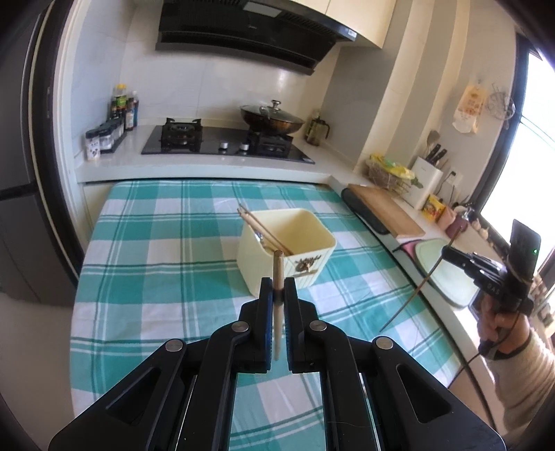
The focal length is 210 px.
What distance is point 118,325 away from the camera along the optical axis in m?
0.275

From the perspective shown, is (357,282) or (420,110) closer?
(357,282)

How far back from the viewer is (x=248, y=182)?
0.766 metres

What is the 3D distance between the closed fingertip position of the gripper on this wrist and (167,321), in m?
0.298

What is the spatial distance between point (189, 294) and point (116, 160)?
58.1cm

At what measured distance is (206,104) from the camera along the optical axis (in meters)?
1.022

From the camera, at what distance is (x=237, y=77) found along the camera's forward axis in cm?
97.2

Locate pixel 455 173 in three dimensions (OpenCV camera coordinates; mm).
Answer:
(938, -292, 801)

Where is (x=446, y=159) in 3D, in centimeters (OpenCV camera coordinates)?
(86.5, -35.8, 78.7)

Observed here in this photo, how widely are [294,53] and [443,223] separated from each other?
1184mm

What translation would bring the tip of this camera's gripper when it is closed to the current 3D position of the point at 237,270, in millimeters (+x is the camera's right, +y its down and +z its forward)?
(-83, 54, 330)

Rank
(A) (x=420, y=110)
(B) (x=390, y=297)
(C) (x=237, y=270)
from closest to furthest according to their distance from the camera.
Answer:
(C) (x=237, y=270) < (B) (x=390, y=297) < (A) (x=420, y=110)

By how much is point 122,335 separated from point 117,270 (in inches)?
6.01

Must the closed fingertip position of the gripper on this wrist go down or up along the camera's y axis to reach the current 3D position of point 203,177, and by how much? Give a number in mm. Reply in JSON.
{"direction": "up", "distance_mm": 220}

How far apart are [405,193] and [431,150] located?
291 millimetres

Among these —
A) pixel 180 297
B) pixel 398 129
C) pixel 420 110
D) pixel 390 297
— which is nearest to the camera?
pixel 180 297

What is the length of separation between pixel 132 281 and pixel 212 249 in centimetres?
20.0

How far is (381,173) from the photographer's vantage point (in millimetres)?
956

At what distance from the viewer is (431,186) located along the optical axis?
861mm

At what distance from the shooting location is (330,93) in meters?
1.165

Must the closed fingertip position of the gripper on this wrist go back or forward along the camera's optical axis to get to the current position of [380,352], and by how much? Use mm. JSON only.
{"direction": "back", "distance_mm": 79}

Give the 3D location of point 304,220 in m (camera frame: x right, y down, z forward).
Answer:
(0.065, -0.022, 0.484)

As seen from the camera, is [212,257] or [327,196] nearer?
[212,257]

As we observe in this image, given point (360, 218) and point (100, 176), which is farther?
point (360, 218)

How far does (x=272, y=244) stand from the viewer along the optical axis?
42.4 centimetres

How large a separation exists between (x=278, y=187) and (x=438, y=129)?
3.217ft

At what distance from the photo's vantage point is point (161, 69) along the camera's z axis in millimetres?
774
